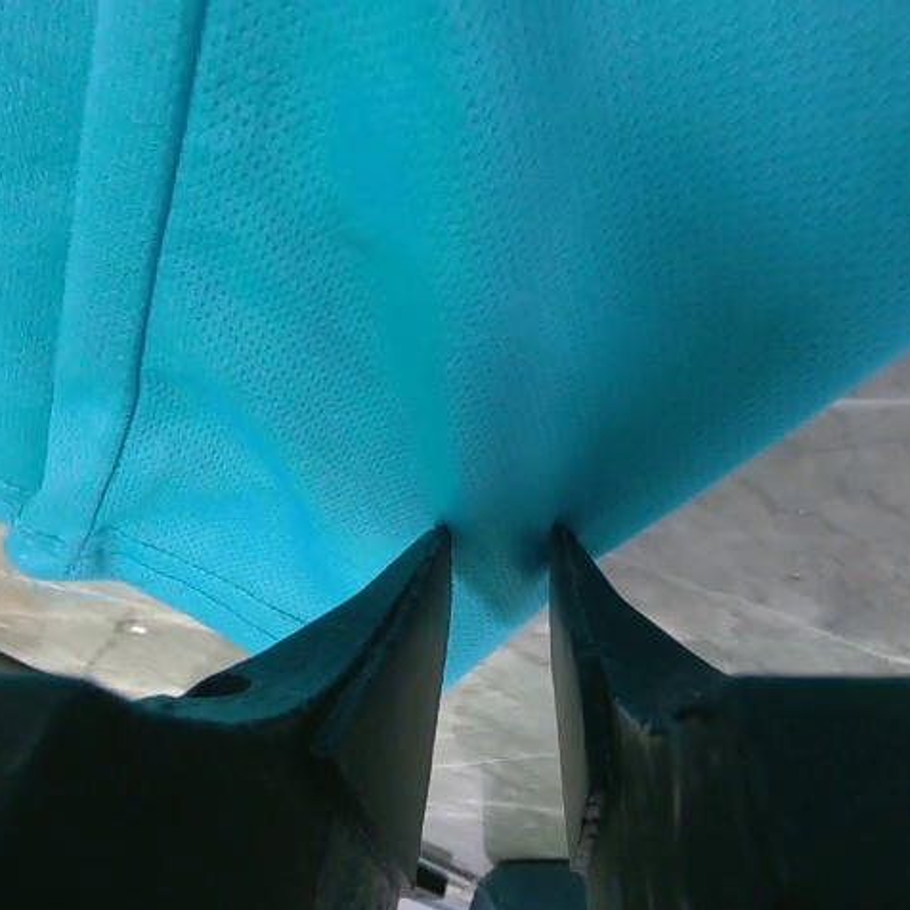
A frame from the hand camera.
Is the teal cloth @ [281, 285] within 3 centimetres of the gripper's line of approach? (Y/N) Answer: N
